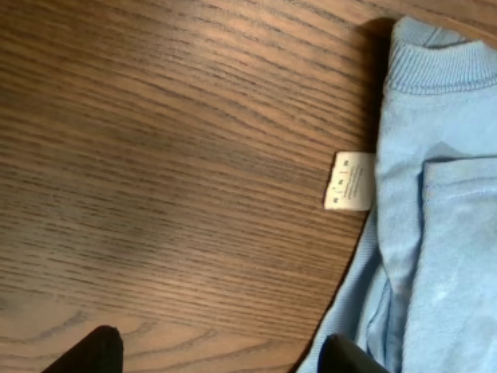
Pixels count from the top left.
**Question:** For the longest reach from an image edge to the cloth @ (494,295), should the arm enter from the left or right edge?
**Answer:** Left.

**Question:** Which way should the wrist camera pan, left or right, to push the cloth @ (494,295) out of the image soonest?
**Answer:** Left.

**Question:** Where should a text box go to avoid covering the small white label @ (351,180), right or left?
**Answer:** Left.

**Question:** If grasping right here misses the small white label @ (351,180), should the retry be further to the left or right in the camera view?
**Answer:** Right.

